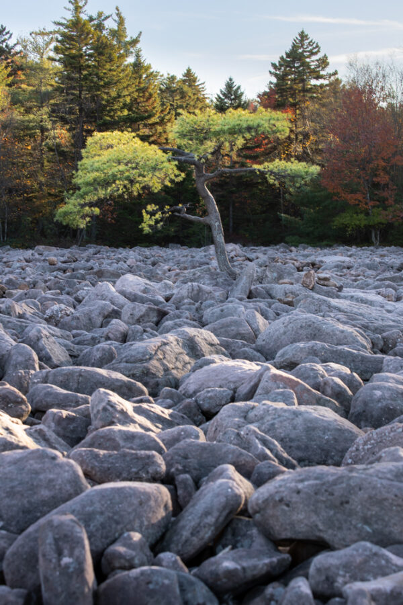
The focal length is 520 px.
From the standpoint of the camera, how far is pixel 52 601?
138cm

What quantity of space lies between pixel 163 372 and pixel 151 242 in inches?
972

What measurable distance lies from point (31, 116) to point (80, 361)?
89.3 ft

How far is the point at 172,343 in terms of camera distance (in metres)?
4.38

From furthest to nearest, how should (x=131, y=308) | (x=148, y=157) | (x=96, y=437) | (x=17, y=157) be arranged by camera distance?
(x=17, y=157), (x=148, y=157), (x=131, y=308), (x=96, y=437)

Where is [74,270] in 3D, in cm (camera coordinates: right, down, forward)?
(-289, -72, 1182)

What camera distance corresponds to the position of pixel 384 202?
24453mm

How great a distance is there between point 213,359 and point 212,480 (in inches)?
90.5

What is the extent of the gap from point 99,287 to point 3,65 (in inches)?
1249

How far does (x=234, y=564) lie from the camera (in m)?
1.51

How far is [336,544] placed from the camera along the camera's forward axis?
1.59 metres

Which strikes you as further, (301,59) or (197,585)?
(301,59)

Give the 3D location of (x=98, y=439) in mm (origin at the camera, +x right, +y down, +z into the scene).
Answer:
(-461, 614, 2328)

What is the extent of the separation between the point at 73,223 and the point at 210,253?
17.8ft

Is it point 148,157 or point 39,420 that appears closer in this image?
point 39,420

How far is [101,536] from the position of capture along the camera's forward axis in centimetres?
158

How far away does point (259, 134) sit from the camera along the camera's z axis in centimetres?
985

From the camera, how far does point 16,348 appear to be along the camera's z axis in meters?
4.02

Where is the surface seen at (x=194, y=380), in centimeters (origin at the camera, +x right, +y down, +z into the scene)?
(-5, 55, 369)

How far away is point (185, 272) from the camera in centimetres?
1099

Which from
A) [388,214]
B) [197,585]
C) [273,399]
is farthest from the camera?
[388,214]

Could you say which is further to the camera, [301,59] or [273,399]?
[301,59]

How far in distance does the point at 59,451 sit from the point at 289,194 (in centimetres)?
2541
